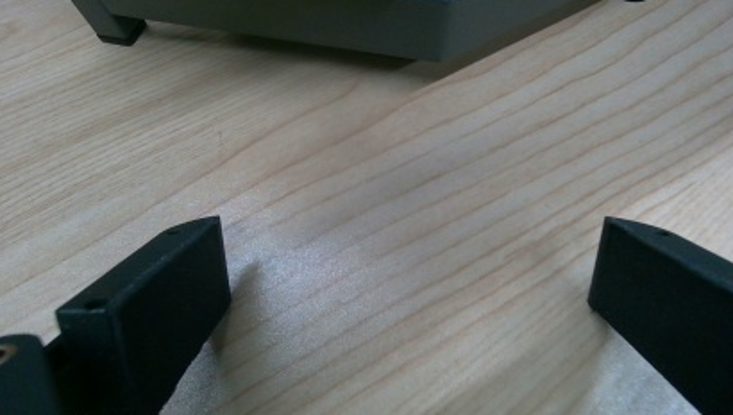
How far off is pixel (219, 210) from whoever took this picture? A rough figure will do.
Approximately 4 in
Q: distance between pixel (403, 24) and pixel (521, 190)? A rough figure will do.
Approximately 2 in
How far from the camera would you say pixel (555, 101) is? A rough figure will do.
Approximately 5 in
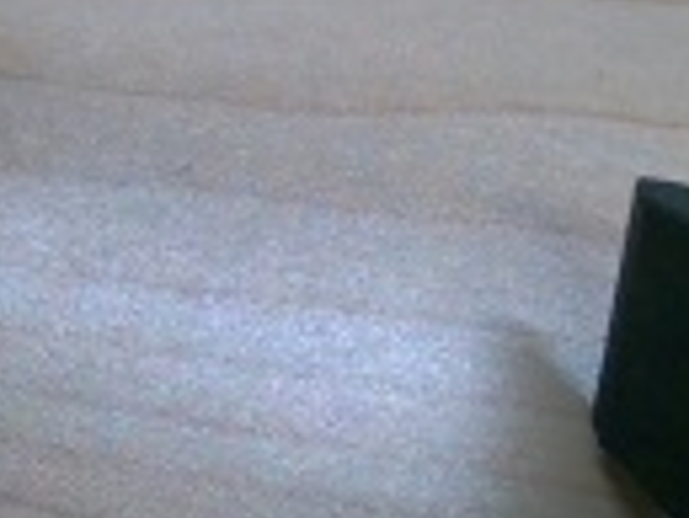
How far off is pixel (323, 152) from whoever took this picture? A rough figure will do.
Approximately 4 in
How far from the camera would you say pixel (408, 237) is? A rough figure will do.
Approximately 4 in
